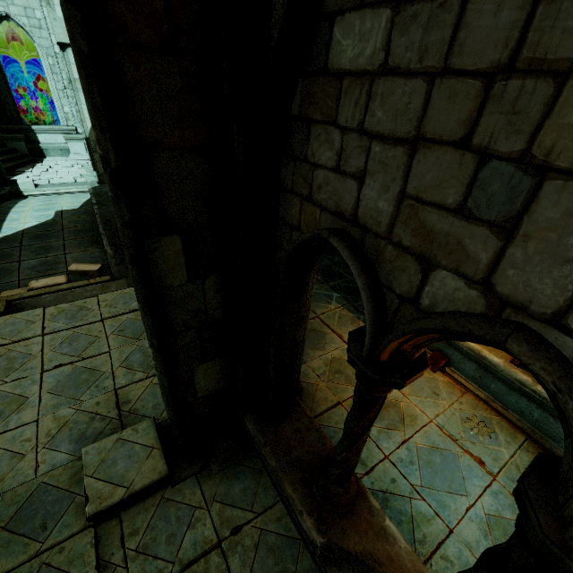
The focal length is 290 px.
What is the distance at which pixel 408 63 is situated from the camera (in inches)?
45.5

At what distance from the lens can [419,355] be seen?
1.67 m

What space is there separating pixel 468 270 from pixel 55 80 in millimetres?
21248

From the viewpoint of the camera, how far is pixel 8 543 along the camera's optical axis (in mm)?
2721

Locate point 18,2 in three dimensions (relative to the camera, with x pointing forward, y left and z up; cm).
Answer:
(1288, 1206, 1278)

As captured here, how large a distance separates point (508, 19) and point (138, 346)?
5487 mm

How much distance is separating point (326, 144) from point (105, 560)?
4100 mm

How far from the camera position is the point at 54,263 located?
7.12 m

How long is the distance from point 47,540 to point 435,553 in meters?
3.85

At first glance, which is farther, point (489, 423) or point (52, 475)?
point (489, 423)

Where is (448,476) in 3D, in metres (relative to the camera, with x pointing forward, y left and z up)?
(3.62, -2.04, -2.40)

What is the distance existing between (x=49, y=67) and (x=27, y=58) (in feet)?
27.4

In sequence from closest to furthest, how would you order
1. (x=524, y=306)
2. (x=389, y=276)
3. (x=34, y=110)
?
(x=524, y=306)
(x=389, y=276)
(x=34, y=110)

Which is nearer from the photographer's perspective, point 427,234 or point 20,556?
point 427,234

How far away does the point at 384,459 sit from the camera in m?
3.73

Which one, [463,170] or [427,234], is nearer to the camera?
[463,170]

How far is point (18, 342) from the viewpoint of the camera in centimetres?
482

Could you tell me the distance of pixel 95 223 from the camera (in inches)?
352

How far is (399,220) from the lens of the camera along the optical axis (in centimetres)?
137

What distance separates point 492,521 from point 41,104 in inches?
1204

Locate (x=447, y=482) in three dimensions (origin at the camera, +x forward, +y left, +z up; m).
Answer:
(3.56, -2.00, -2.43)

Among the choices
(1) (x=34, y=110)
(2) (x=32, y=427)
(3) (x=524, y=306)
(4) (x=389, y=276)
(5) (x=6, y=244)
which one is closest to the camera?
(3) (x=524, y=306)

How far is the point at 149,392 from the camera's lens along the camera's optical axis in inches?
166
